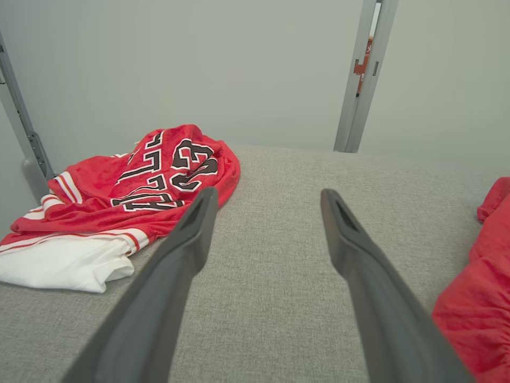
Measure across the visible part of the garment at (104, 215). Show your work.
True size ≈ 25.7 cm
Edge pixels: (16, 283), (208, 137)
Apparent size = √((208 - 16)² + (283 - 137)²) = 241 px
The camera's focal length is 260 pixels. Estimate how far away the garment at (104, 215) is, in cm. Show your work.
Depth = focal length × true size / apparent size = 260 × 25.7 / 241 = 27.7 cm
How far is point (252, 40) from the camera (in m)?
0.650
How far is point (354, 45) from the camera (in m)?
0.642
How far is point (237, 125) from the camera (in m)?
0.763
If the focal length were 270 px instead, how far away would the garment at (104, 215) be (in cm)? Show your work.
Depth = focal length × true size / apparent size = 270 × 25.7 / 241 = 28.8 cm
